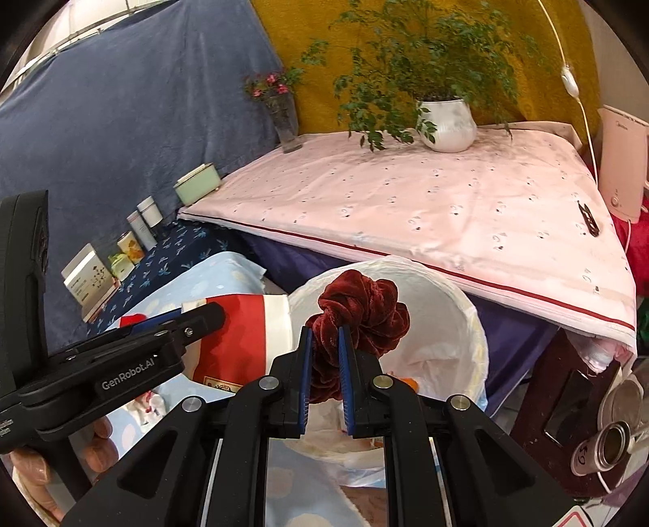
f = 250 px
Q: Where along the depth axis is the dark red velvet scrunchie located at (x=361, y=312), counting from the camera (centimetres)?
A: Roughly 12.3cm.
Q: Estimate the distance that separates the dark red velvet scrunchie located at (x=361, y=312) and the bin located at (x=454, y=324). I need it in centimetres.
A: Somewhere around 20.0cm.
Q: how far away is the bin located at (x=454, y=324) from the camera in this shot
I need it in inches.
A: About 10.4in from the camera.
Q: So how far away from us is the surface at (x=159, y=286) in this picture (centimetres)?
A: 70.2cm.
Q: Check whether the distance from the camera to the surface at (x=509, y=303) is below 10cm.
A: No.
